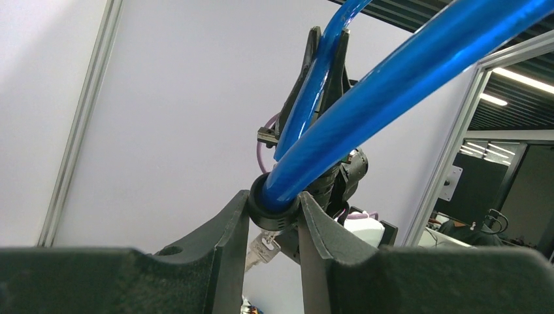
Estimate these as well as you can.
1. Distance from the spot at pixel (239, 214) to the spot at pixel (35, 232) in cm? Round it. Format: JSON
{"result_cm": 102}
2. Depth estimate for the spot at pixel (447, 163), please. Give it in cm. Round it. Format: JSON
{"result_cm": 82}
3. Say the depth of the spot at pixel (239, 214). Give it in cm. Round it. Format: JSON
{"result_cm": 11}
4. How far into the scene is the spot at pixel (114, 141), counting from the camera in cm? Round it. Format: JSON
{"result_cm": 84}
5. I'd like the distance from the camera to the spot at pixel (59, 132). Give it in cm. Round it. Format: JSON
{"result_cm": 78}
